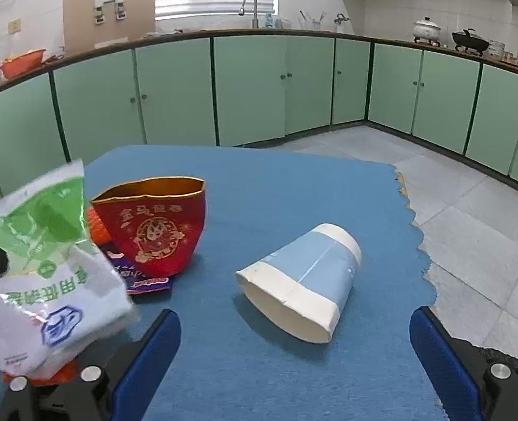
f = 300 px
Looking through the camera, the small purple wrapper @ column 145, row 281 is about 24 centimetres away.
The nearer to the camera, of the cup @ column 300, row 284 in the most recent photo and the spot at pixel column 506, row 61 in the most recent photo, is the cup @ column 300, row 284 in the most recent photo.
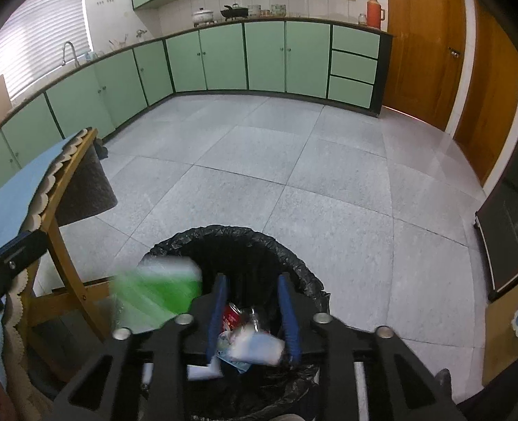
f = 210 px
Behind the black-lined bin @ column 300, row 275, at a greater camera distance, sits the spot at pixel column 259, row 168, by 69 centimetres.
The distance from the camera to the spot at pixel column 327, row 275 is 63 centimetres.
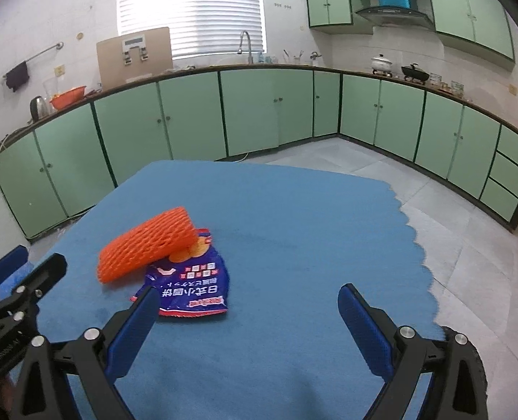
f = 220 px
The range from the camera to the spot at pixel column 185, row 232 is 23 centimetres.
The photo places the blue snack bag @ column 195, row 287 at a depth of 21 centimetres.
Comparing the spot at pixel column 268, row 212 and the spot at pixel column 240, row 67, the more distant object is the spot at pixel column 240, row 67.
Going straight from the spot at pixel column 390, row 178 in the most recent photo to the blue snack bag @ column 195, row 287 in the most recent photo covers 175 centimetres.
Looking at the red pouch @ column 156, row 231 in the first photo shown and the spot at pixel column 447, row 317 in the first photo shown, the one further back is the spot at pixel column 447, row 317 in the first photo shown.
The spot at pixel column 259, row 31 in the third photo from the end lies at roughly 155 centimetres from the camera.
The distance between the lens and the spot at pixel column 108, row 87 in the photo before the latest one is 127 centimetres.
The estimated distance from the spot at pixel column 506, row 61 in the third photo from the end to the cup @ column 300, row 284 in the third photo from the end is 221 centimetres.
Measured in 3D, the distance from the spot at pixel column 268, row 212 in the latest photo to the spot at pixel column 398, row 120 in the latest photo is 204 centimetres.
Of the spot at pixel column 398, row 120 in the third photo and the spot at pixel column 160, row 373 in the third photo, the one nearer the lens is the spot at pixel column 160, row 373 in the third photo.
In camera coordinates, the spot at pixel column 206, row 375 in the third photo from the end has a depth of 17 centimetres.
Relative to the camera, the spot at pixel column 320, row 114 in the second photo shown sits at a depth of 148 centimetres.
